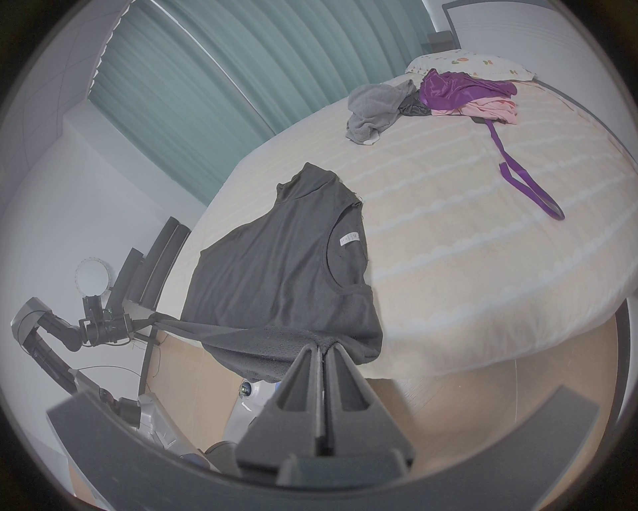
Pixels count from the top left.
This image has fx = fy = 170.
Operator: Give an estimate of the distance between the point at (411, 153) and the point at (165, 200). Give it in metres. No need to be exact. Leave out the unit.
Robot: 2.75
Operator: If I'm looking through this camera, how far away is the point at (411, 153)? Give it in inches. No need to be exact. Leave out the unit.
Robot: 12
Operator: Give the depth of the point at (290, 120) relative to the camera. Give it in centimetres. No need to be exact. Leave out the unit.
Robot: 136
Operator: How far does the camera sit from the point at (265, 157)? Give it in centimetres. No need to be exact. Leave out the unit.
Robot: 90
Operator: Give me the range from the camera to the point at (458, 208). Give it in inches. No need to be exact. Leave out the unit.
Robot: 8
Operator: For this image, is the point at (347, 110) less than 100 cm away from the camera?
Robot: yep
